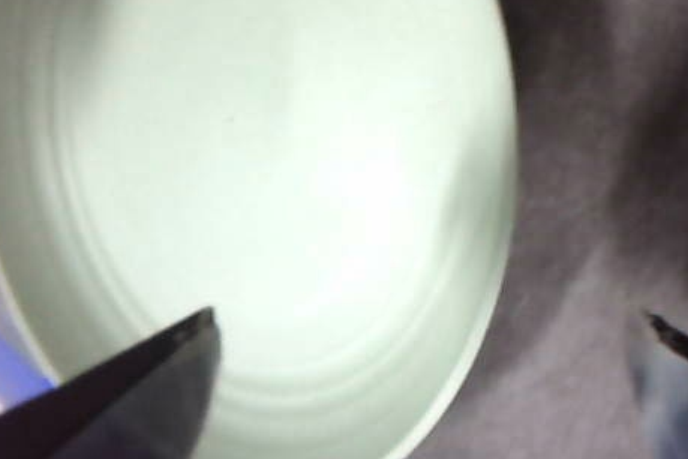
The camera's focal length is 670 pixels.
What 3D move, in the hand's own frame, puts the fingertips on the plate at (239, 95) in centimeters? Just the number. Count left and up and forward as positive. -> +5.2, +3.0, +7.3
